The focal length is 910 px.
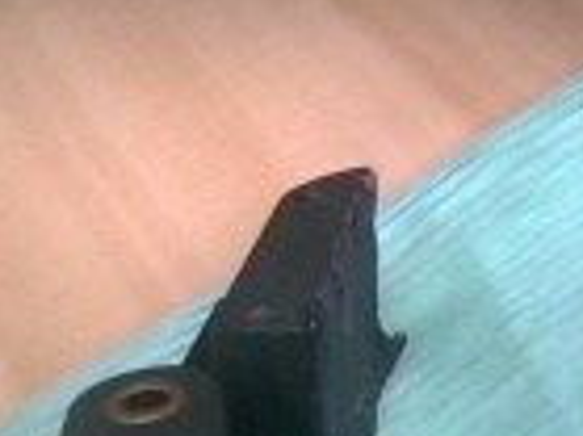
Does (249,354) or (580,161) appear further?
(580,161)

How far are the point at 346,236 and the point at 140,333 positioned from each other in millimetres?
42

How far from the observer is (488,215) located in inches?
4.65

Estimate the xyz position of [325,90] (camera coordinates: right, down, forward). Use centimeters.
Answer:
(0.5, -1.8, 13.2)

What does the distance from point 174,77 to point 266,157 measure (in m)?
0.020

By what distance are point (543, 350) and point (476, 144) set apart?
0.031m

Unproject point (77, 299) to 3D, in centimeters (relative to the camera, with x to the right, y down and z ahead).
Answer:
(-2.6, 1.0, 12.2)

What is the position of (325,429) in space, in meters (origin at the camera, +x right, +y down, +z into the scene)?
(0.003, 0.017, 0.073)

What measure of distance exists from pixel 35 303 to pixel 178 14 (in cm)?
4.9

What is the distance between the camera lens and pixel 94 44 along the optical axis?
0.143 m

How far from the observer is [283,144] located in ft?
0.422

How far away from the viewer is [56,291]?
123 mm

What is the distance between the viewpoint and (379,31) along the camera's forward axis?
136 mm

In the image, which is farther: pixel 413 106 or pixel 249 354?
pixel 413 106

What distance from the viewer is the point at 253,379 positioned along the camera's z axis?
7.2cm

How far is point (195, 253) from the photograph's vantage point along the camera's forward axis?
0.122 meters

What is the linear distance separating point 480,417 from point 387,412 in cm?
1.1

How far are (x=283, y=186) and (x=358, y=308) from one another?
0.041 m

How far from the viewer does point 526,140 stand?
12.3 cm

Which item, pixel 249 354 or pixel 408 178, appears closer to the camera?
pixel 249 354

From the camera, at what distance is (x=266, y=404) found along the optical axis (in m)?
0.073
